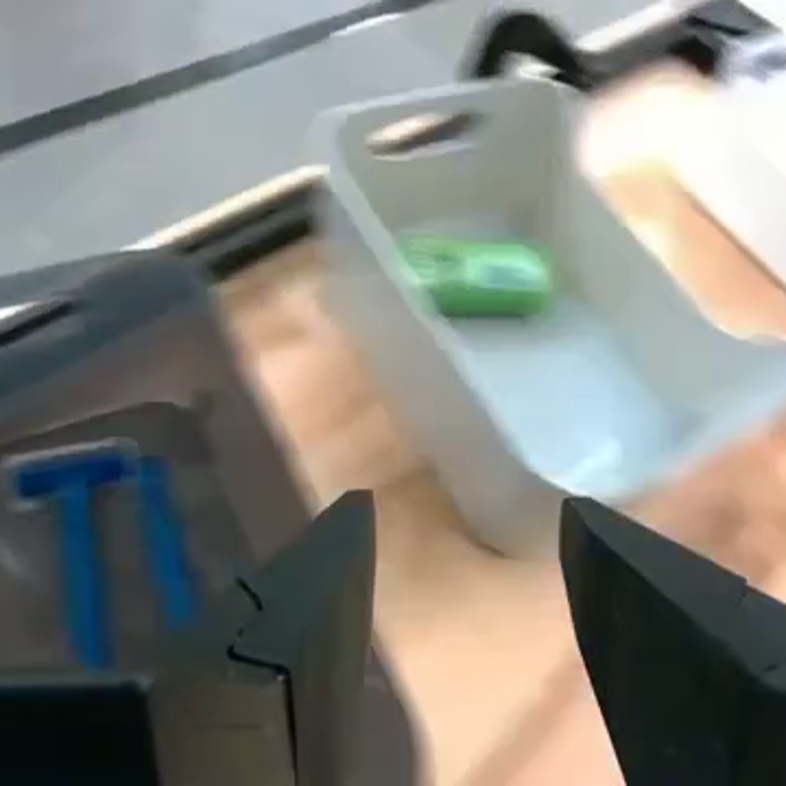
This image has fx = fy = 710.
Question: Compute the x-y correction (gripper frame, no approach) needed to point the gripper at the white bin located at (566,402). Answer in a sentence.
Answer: The gripper should go 6.7 centimeters to the right and 6.3 centimeters down.

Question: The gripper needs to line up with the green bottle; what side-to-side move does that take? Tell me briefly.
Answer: Probably 2.7 centimeters to the right.

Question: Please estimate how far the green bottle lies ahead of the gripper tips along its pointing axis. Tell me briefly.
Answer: 24.8 centimeters more.

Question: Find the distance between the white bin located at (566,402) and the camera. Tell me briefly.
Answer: Maybe 34.3 centimeters.

